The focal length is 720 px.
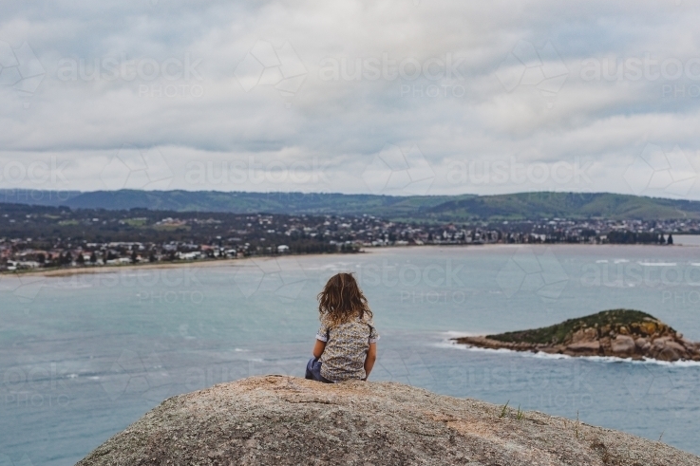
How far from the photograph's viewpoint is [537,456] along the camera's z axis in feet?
25.6

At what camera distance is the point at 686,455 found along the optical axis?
9.18m

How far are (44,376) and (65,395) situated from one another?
7499mm

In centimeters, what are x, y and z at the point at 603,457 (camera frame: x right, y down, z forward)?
(293, 261, 846)

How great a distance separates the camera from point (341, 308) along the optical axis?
10.1 meters

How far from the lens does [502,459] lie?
25.0 ft

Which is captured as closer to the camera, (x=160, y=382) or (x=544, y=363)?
(x=160, y=382)

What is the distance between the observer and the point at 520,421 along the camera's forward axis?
8.86 m

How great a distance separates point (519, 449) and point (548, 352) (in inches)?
2687

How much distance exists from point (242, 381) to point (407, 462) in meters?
2.73

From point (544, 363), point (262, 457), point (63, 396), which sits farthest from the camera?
point (544, 363)

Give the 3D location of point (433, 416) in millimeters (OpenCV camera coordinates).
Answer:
(966, 2126, 8430)

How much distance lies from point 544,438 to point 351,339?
9.27 feet

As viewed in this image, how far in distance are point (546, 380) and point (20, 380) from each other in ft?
141

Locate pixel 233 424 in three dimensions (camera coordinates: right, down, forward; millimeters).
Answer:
(-1225, 2015, 7599)

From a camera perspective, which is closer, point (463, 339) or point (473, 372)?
point (473, 372)

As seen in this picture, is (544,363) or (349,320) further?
(544,363)

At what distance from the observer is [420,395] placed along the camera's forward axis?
947cm

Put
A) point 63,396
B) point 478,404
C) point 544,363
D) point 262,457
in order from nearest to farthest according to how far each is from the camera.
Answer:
point 262,457 < point 478,404 < point 63,396 < point 544,363

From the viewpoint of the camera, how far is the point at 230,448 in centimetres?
730

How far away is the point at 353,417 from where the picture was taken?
7805mm

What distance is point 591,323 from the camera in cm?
7512

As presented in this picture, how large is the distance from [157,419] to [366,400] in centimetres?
239
